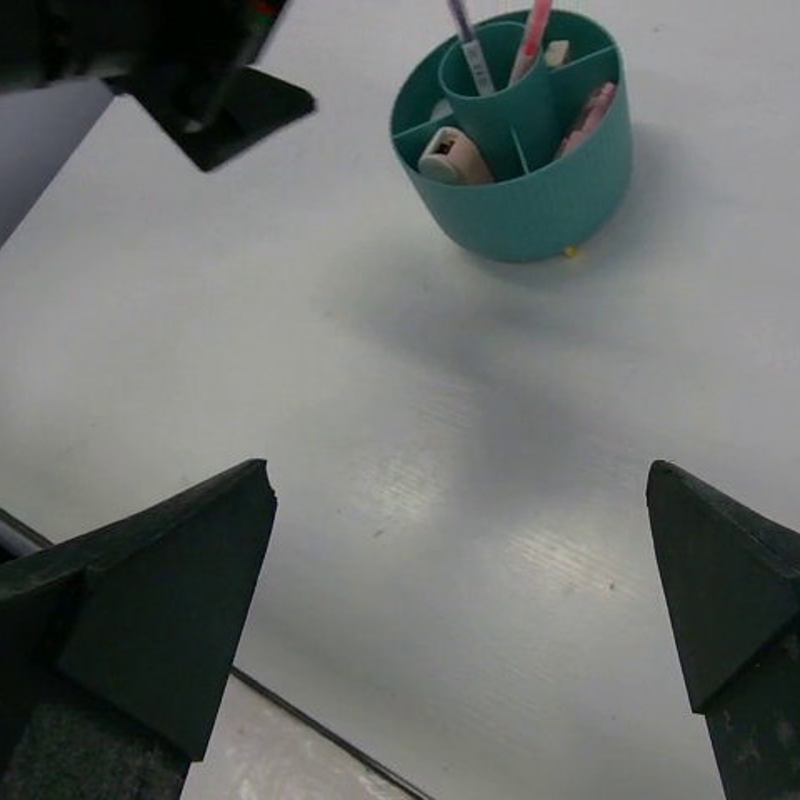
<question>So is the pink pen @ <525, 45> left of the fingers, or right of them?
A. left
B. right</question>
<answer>B</answer>
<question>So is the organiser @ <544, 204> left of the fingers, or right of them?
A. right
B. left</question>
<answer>A</answer>
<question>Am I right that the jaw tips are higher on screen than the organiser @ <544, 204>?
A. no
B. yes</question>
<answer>A</answer>
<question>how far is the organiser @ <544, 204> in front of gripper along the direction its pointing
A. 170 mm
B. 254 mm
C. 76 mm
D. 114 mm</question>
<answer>B</answer>
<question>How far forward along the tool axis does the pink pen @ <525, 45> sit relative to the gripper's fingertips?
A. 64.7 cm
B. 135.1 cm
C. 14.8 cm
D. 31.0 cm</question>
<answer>D</answer>
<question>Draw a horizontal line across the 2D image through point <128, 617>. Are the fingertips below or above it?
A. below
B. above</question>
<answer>B</answer>
